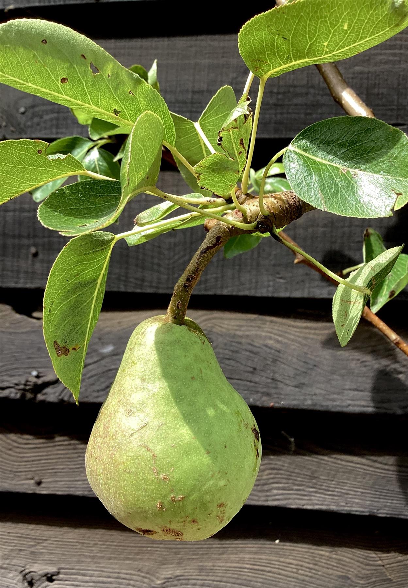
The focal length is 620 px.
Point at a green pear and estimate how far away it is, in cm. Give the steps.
Location: (172, 438)
Edge pixels: (163, 316), (179, 540)
Size in pixels = sqrt((179 - 163)^2 + (540 - 316)^2) = 225 px
Real size: about 9.5 cm
Depth = focal length * real size / size in pixels = 620 * 9.5 / 225 = 26.2 cm
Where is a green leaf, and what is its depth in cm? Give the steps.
Location: (75, 303)
Edge pixels: (61, 381), (89, 234)
Size in pixels = sqrt((89 - 61)^2 + (381 - 234)^2) = 150 px
Real size: about 6.2 cm
Depth = focal length * real size / size in pixels = 620 * 6.2 / 150 = 25.6 cm
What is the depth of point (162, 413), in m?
0.259
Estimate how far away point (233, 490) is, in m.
0.258
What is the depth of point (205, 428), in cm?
25.8
